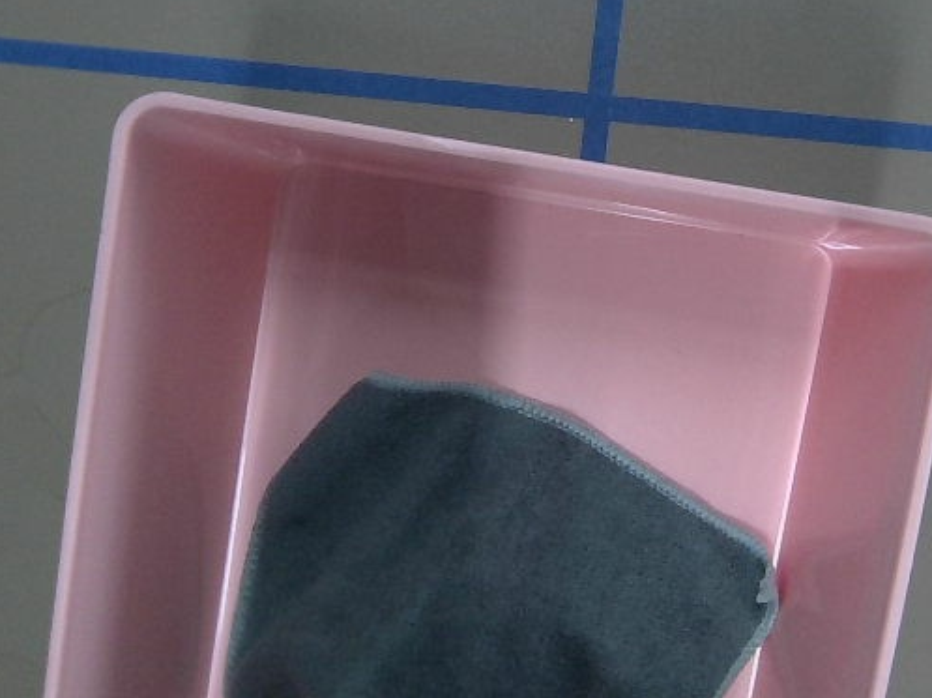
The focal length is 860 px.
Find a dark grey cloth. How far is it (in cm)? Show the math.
Pixel: (468, 564)
Edge pixels: (249, 552), (764, 552)
Span in pixels = 764 - 249 = 515 px
Real span ≈ 20.8 cm
Depth = focal length * real span / span in pixels = 860 * 20.8 / 515 = 34.7 cm
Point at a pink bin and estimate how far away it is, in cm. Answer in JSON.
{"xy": [758, 339], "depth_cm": 33.6}
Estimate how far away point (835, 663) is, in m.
0.272
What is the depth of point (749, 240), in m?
0.333
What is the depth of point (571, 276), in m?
0.340
